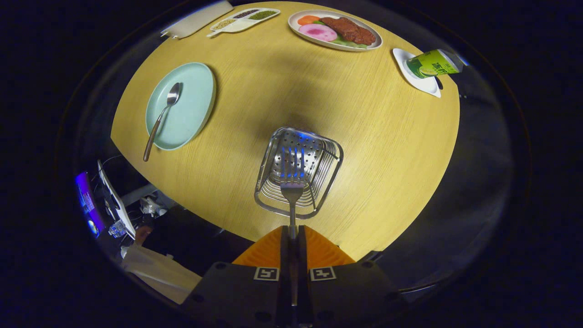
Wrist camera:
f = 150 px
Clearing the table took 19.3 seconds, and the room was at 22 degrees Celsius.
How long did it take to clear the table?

Clearing the table took 19.3 seconds.

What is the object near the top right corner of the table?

It is a green and yellow cylindrical container on a small white dish.

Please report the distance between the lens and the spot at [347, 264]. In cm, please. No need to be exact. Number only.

6

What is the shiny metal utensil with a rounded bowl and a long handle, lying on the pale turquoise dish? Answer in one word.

Spoon

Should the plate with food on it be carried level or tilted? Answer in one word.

Level

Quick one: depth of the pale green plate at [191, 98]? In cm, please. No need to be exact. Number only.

20

